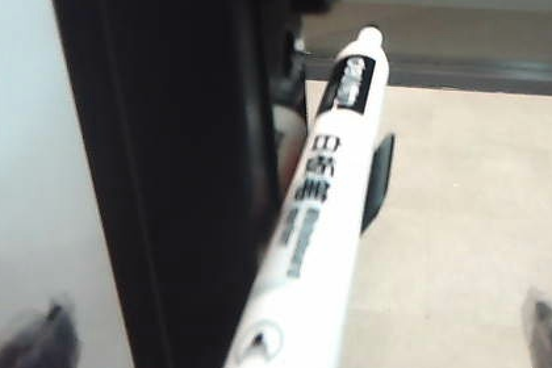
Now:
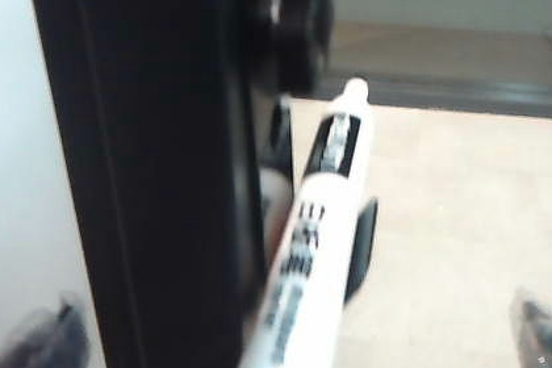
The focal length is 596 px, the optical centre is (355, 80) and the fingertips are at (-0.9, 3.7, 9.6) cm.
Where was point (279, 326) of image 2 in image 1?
[295, 244]
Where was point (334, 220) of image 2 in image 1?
[350, 151]
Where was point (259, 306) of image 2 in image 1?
[273, 232]
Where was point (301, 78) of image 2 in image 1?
out of view
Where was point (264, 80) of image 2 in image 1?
[276, 3]
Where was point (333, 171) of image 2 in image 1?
[347, 107]
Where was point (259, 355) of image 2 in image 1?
[275, 271]
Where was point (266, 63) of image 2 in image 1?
out of view
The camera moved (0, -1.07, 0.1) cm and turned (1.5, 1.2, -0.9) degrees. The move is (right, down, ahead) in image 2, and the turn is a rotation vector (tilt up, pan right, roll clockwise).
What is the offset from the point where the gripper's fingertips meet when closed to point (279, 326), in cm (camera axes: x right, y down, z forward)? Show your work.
Same point in image 1: (295, 244)
Lens distortion: small
Without the rotation = (295, 244) rotated by (-1.5, -1.2, 0.9) degrees = (279, 260)
Parallax in y = 260 - 326 = -66 px
Pixels from centre = 260 - 80 = 180 px
Depth = (focal length * move down - pixels from centre * move ahead) / parallax = (596 * (-1.07) - 180 * 0.1) / (-66) = (-637.72 - 18) / (-66) = -655.72 / (-66) = 9.9 cm
Right of the camera = (x - centre x) * depth / focal length = (279 - 355) * 9.9 / 596 = -1.3 cm
Down from the camera = (y - centre y) * depth / focal length = (326 - 80) * 9.9 / 596 = 4.1 cm
Offset = (right, down, depth) - fingertips = (-1.3, 4.1, 9.9) - (-0.9, 3.7, 9.6) = (-0.4, 0.4, 0.3) cm
Is that point where the fingertips would close? yes
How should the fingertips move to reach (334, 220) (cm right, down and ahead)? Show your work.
Same point in image 1: (350, 151)
Lens distortion: small
Without the rotation = (350, 151) rotated by (-1.5, -1.2, 0.9) degrees = (336, 167)
Parallax in y = 167 - 220 = -53 px
Pixels from centre = 167 - 80 = 87 px
Depth = (focal length * move down - pixels from centre * move ahead) / parallax = (596 * (-1.07) - 87 * 0.1) / (-53) = (-637.72 - 8.7) / (-53) = -646.42 / (-53) = 12.2 cm
Right of the camera = (x - centre x) * depth / focal length = (334 - 355) * 12.2 / 596 = -0.4 cm
Down from the camera = (y - centre y) * depth / focal length = (220 - 80) * 12.2 / 596 = 2.9 cm
Offset = (right, down, depth) - fingertips = (-0.4, 2.9, 12.2) - (-0.9, 3.7, 9.6) = (0.5, -0.8, 2.6) cm
Is that point where the fingertips would close? no
